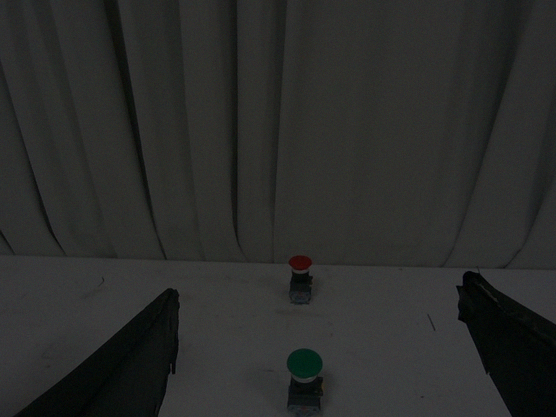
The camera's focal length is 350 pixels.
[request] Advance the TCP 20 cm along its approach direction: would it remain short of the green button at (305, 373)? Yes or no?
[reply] No
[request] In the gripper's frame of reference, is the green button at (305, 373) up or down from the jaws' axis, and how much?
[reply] Down by 24.4 cm
